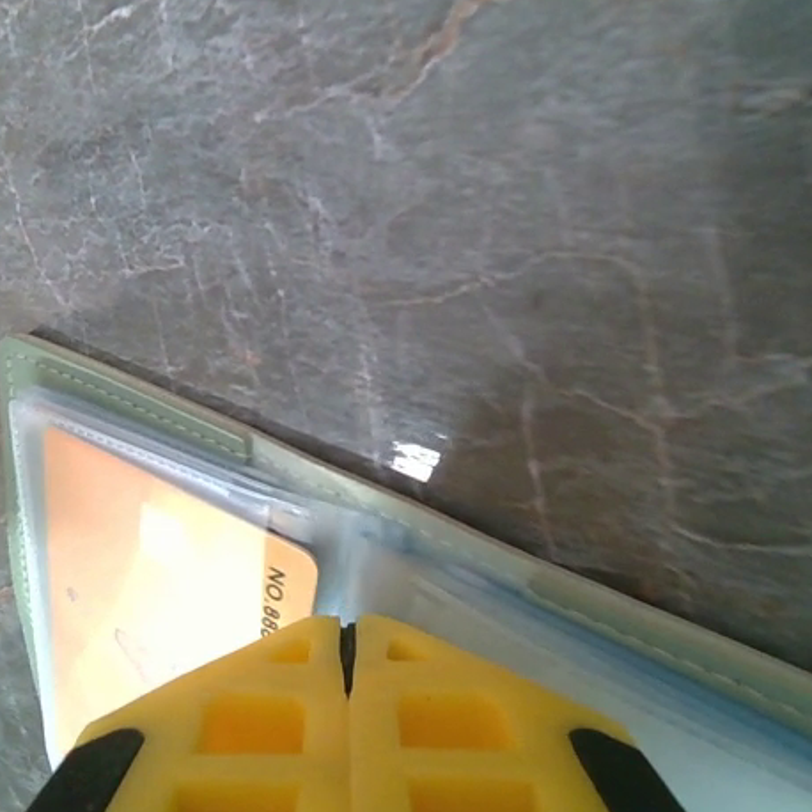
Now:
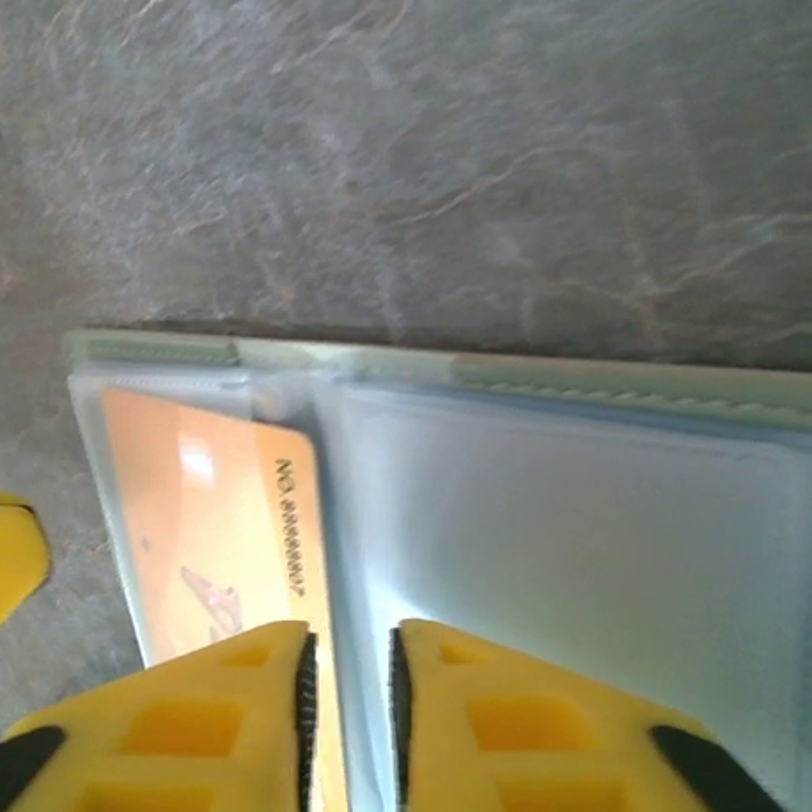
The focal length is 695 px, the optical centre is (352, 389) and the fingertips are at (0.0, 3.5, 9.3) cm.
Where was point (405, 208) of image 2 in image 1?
[399, 289]
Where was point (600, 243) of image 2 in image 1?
[615, 358]
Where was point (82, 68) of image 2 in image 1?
[16, 74]
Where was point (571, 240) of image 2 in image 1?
[584, 350]
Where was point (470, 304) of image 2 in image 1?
[464, 398]
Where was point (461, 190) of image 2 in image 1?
[466, 281]
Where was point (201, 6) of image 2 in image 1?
[172, 32]
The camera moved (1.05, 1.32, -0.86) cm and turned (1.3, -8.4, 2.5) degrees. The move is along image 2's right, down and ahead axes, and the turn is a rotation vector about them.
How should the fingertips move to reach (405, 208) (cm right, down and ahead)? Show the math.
Match in image 1: (399, 289)
Lens distortion: small
Without the rotation = (399, 289) rotated by (-1.3, 8.4, -2.5) degrees = (499, 299)
Disparity in x = 499 - 405 = 94 px
Pixels from centre = 499 - 352 = 147 px
Depth = (focal length * move right - pixels from centre * move ahead) / disparity = (695 * 1.05 - 147 * (-0.86)) / 94 = (729.75 - (-126.42)) / 94 = 856.17 / 94 = 9.1 cm
Right of the camera = (x - centre x) * depth / focal length = (405 - 352) * 9.1 / 695 = 0.7 cm
Down from the camera = (y - centre y) * depth / focal length = (208 - 389) * 9.1 / 695 = -2.4 cm
From the fingertips = (right, down, depth) - fingertips = (0.7, -2.4, 9.1) - (0.0, 3.5, 9.3) = (0.7, -5.9, -0.2) cm
Would the fingertips close on that exact spot? no
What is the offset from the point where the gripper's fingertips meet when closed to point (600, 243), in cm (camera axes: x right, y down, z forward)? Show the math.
Match in image 1: (615, 358)
Lens distortion: small
Without the rotation = (615, 358) rotated by (-1.3, 8.4, -2.5) degrees = (737, 358)
Disparity in x = 737 - 600 = 137 px
Pixels from centre = 737 - 352 = 385 px
Depth = (focal length * move right - pixels from centre * move ahead) / disparity = (695 * 1.05 - 385 * (-0.86)) / 137 = (729.75 - (-331.1)) / 137 = 1060.85 / 137 = 7.7 cm
Right of the camera = (x - centre x) * depth / focal length = (600 - 352) * 7.7 / 695 = 2.7 cm
Down from the camera = (y - centre y) * depth / focal length = (243 - 389) * 7.7 / 695 = -1.6 cm
From the fingertips = (right, down, depth) - fingertips = (2.7, -1.6, 7.7) - (0.0, 3.5, 9.3) = (2.7, -5.1, -1.6) cm
Would the fingertips close on that exact spot? no
